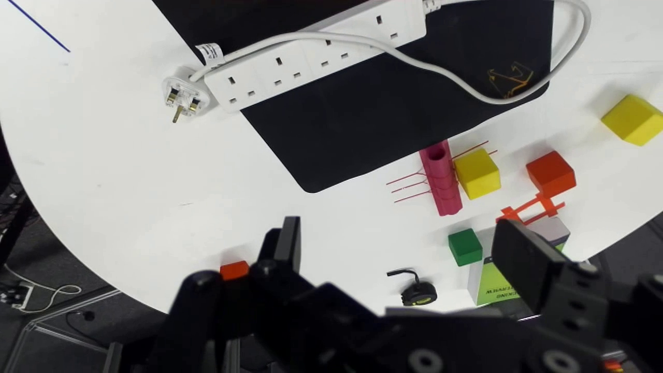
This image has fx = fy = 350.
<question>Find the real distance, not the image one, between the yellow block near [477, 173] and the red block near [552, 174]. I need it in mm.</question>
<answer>140</answer>
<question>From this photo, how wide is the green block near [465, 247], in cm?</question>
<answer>5.8</answer>
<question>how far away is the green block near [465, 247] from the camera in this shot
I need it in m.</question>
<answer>0.699</answer>
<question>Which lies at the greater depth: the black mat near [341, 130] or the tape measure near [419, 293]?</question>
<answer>tape measure</answer>
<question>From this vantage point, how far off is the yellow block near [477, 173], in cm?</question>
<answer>52.5</answer>
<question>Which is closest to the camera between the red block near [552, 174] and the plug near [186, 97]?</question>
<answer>plug</answer>
